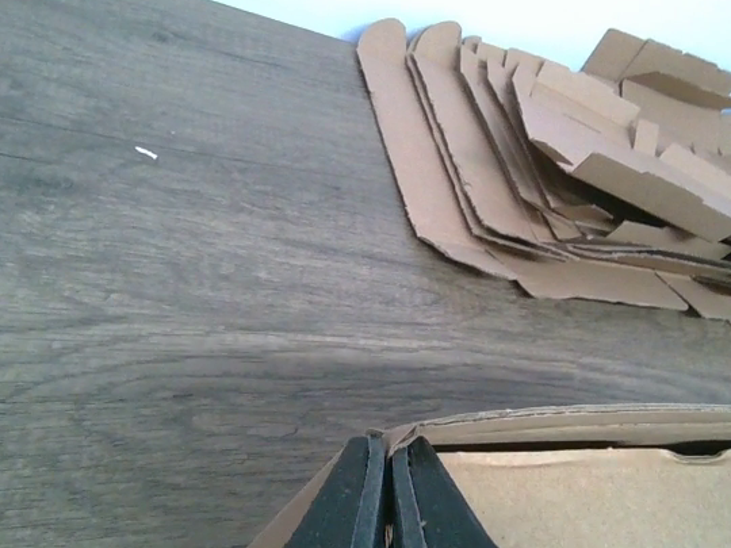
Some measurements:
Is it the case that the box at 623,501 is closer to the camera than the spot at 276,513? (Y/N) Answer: Y
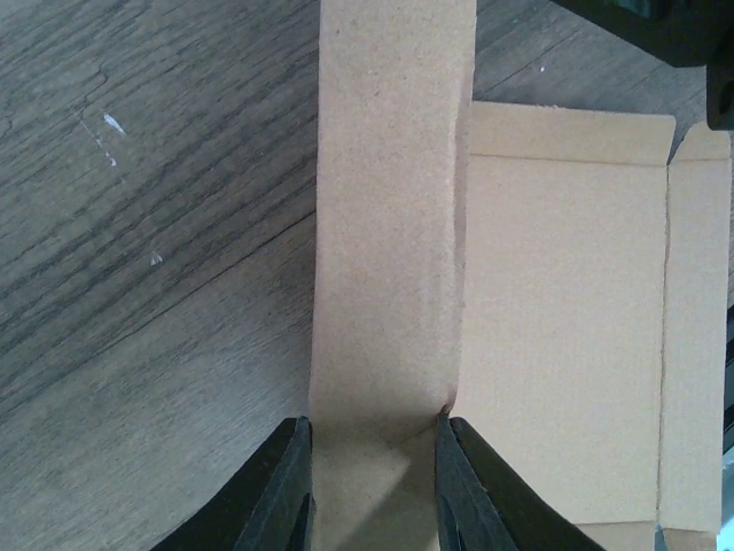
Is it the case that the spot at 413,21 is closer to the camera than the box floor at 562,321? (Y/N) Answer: Y
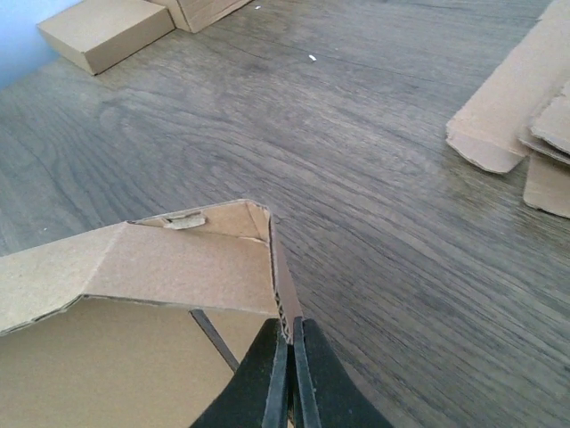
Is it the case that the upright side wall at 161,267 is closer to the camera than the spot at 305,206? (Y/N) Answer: Y
